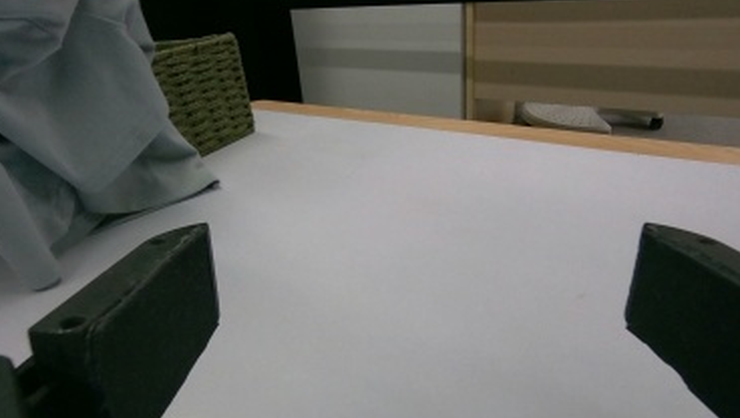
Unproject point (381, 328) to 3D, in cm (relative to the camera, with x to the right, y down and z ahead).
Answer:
(0.6, 6.7, 24.4)

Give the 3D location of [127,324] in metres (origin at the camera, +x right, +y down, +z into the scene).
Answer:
(-0.036, 0.017, 0.066)

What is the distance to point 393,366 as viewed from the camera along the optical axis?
0.221 m

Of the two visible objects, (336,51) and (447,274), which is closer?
(447,274)

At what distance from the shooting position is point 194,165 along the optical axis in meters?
0.422

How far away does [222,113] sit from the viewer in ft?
1.688

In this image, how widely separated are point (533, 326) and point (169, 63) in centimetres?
42.3

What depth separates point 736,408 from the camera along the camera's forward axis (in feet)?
0.206

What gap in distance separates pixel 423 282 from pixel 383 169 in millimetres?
173

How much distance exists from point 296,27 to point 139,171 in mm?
1597

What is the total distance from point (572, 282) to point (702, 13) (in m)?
1.261

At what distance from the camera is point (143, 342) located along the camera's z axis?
0.070 m

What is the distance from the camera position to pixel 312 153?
480mm

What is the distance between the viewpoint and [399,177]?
40.7 cm

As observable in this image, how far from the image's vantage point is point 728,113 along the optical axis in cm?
117.7

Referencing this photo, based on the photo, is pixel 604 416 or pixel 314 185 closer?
pixel 604 416

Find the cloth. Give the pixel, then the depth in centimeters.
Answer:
(65,111), 33.6 centimeters

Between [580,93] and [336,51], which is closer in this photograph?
[580,93]
